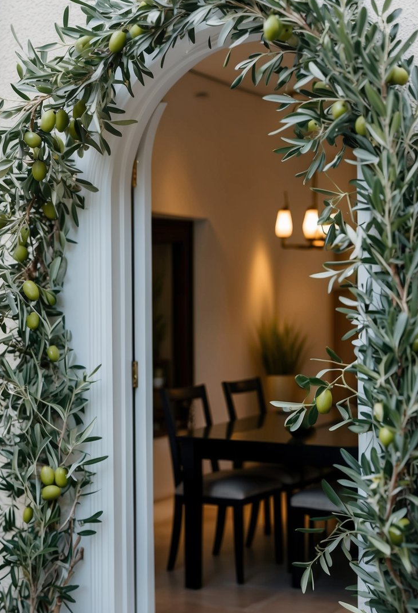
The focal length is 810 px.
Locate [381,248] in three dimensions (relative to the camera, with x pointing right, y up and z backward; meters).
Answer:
(0.45, 0.15, -2.08)

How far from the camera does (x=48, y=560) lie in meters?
2.94

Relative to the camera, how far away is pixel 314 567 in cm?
465

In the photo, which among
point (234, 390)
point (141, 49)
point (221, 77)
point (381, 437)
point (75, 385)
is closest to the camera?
point (381, 437)

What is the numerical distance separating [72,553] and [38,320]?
2.85 ft

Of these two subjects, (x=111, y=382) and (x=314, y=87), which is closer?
(x=314, y=87)

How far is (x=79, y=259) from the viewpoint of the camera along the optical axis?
121 inches

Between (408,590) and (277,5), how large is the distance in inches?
62.6

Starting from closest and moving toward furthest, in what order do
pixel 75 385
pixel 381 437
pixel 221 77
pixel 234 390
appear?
1. pixel 381 437
2. pixel 75 385
3. pixel 234 390
4. pixel 221 77

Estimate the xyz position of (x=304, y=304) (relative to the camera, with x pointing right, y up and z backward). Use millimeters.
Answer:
(977, 17, -8264)

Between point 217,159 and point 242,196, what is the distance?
49cm

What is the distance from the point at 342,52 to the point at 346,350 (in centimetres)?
652

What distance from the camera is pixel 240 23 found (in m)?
2.38

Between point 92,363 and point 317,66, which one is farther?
point 92,363

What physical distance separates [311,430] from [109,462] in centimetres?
200

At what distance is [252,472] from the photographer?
187 inches

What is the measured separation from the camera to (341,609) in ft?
13.2

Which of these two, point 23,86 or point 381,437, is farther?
point 23,86

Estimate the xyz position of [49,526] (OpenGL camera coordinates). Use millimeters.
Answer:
(-591, -817, -3002)

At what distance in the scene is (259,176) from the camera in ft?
25.0

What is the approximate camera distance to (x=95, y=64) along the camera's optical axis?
262 centimetres

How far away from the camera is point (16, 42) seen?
10.8 ft

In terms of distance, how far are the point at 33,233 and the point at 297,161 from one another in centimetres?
539
